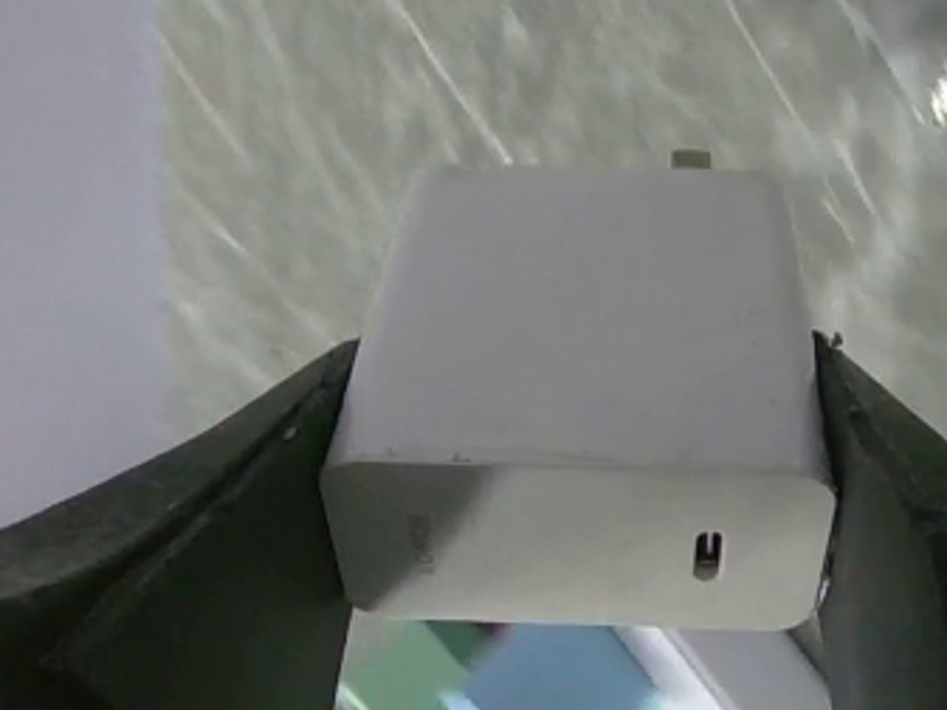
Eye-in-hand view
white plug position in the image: (x=579, y=390)
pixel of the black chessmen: no black chessmen in this image
